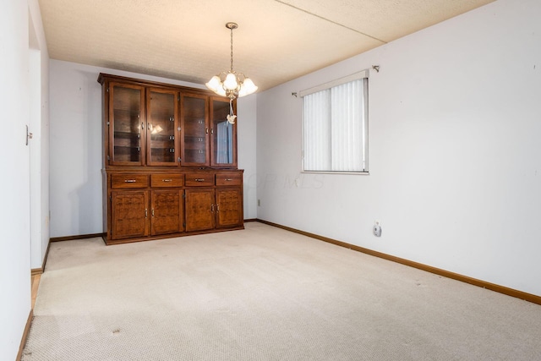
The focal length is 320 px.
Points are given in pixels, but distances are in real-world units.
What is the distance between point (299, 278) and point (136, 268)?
1610 millimetres

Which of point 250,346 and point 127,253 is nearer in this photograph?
point 250,346

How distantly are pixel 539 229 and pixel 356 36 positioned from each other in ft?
7.87

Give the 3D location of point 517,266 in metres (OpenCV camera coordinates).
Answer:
(1.95, 0.68, 2.49)

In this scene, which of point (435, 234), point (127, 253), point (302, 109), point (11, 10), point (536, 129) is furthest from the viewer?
point (302, 109)

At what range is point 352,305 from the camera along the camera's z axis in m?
2.29

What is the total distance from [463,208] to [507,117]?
32.9 inches

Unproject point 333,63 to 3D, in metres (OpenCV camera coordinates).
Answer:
(0.84, -1.55, 4.20)

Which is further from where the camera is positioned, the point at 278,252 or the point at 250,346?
the point at 278,252

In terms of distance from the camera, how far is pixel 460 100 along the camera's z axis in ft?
9.35

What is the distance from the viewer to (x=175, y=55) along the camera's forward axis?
3908 mm

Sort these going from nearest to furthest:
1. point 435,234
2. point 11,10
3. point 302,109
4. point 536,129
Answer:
point 11,10 < point 536,129 < point 435,234 < point 302,109

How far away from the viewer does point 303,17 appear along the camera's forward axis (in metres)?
2.93

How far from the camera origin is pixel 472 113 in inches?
109

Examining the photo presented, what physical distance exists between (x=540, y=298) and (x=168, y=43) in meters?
4.13

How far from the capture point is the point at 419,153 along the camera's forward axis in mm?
3182

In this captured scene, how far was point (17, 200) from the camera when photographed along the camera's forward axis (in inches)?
63.8

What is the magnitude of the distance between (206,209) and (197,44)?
232 centimetres

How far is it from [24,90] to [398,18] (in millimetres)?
3014

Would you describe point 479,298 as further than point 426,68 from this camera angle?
No

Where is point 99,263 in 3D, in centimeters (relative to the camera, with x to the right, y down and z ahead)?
(-178, 86, 328)

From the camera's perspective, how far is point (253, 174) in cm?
598

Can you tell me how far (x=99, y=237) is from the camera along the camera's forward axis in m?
4.51
